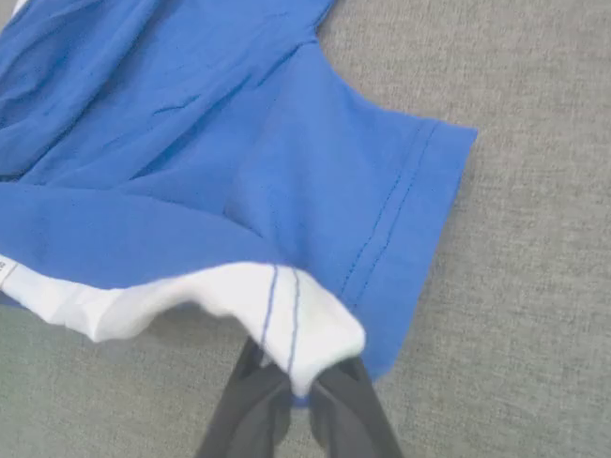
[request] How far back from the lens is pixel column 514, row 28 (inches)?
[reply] 7.4 in
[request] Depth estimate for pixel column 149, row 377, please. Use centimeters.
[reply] 20.6 cm
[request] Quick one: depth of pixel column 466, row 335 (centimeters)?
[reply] 15.7 cm
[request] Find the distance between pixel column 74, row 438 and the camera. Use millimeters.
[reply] 217 mm
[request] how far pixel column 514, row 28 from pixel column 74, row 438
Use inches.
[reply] 10.6 in
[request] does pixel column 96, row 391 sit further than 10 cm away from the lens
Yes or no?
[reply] yes
